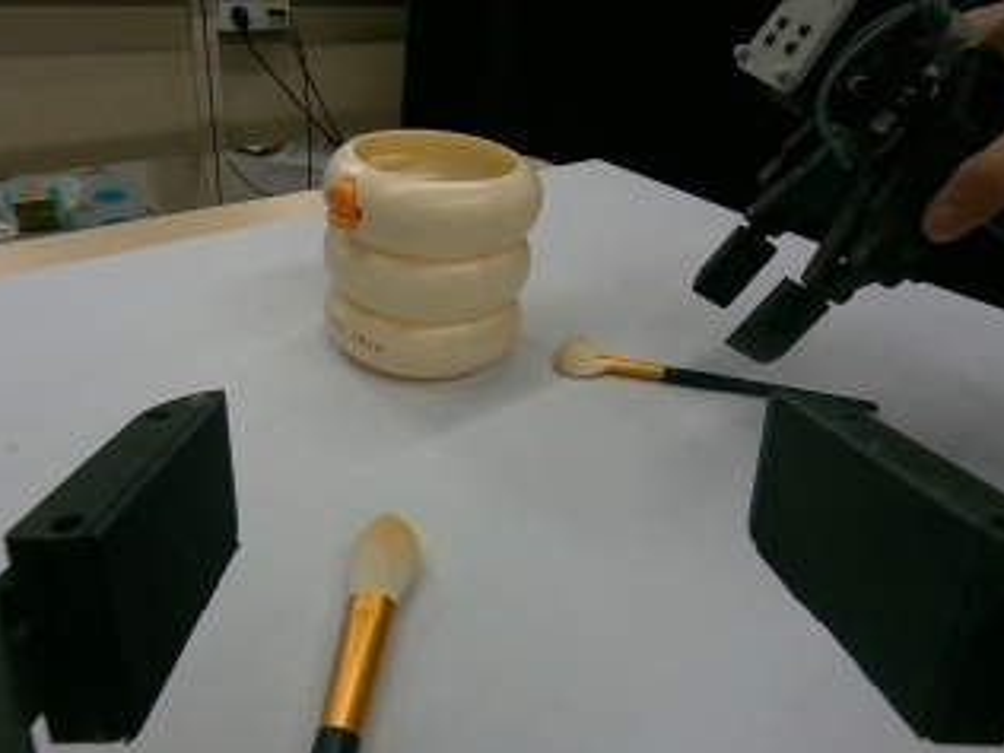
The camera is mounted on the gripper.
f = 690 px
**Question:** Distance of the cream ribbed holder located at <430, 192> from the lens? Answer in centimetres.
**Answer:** 28.9 cm

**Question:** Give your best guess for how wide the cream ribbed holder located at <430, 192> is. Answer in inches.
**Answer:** 3.8 in

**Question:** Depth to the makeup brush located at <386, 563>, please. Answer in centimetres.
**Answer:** 23.3 cm

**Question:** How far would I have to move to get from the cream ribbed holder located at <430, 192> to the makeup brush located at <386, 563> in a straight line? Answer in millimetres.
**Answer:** 152 mm

